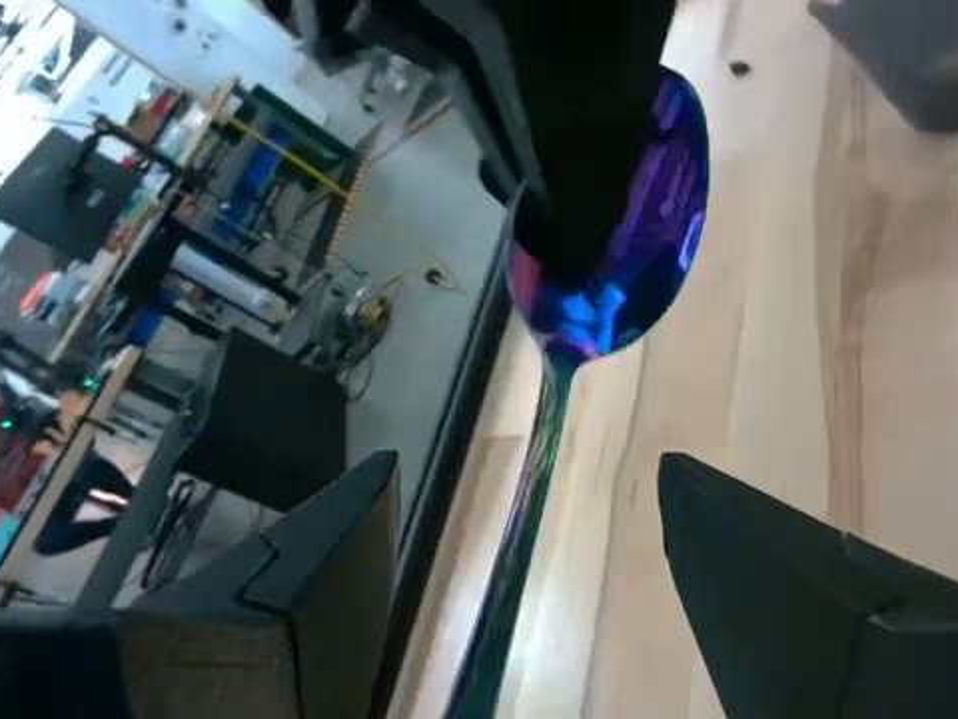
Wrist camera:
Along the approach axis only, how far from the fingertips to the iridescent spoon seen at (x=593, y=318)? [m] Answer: 0.044 metres ahead.
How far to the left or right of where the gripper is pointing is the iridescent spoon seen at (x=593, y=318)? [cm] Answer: Best guess: 1.7 centimetres to the right.
